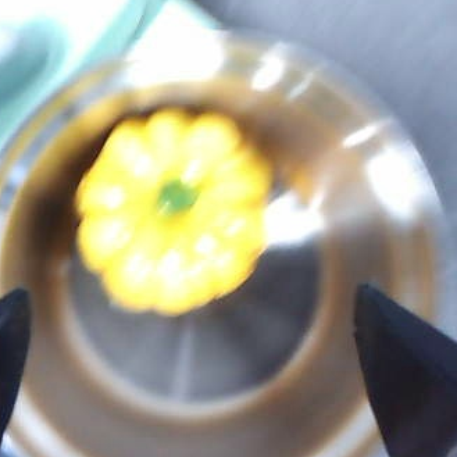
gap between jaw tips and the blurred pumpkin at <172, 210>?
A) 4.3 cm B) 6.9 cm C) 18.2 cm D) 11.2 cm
D)

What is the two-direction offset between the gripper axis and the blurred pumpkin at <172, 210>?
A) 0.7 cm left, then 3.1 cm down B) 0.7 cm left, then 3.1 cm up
A)

